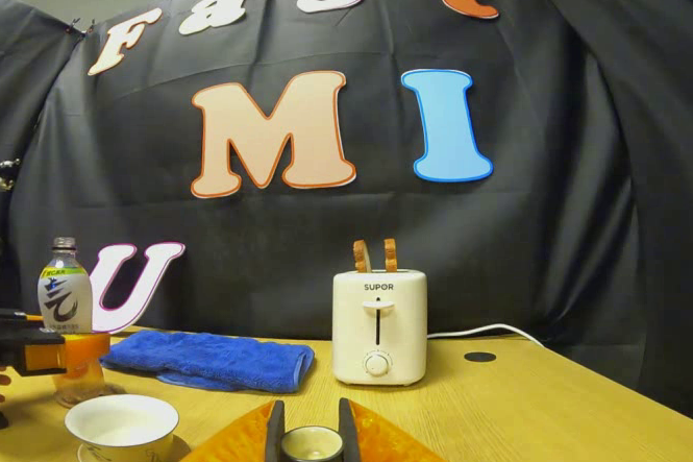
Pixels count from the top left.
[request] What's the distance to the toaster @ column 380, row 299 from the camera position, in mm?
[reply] That's 412 mm.
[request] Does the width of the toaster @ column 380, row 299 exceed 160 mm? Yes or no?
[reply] no
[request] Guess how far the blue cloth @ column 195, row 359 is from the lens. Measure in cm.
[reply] 46.1 cm or so.
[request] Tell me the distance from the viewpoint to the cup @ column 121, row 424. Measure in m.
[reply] It's roughly 0.204 m from the lens.
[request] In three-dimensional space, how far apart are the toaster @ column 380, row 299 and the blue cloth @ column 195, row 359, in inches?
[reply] It's about 11.4 in.
